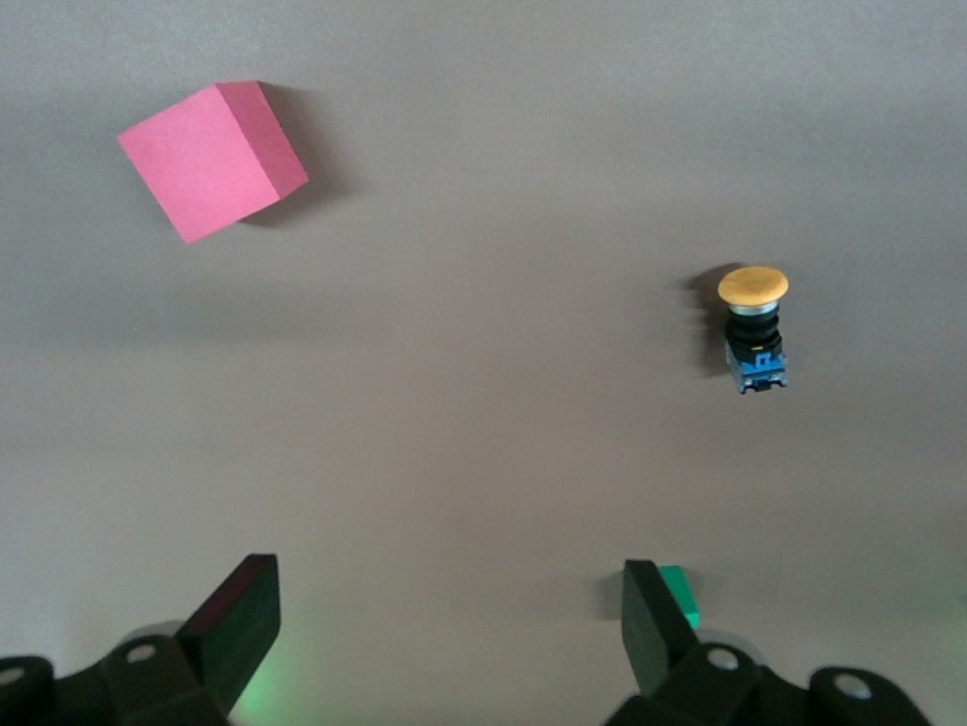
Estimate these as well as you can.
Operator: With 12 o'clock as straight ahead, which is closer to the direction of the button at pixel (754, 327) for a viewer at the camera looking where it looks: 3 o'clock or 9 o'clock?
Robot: 3 o'clock
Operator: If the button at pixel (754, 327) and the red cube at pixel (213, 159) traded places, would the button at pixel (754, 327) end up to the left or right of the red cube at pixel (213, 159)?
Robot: left
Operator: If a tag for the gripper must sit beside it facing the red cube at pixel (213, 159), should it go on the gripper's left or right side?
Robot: left
